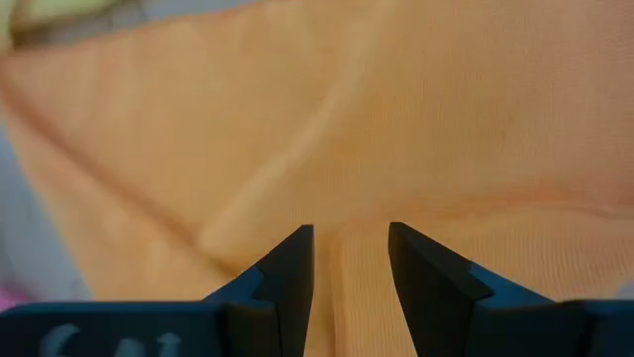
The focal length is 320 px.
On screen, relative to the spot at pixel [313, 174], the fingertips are lower.
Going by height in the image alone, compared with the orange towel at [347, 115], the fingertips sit lower.
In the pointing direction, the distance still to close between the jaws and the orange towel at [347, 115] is 72 mm.
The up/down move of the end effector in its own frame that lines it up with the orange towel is 31 mm up.
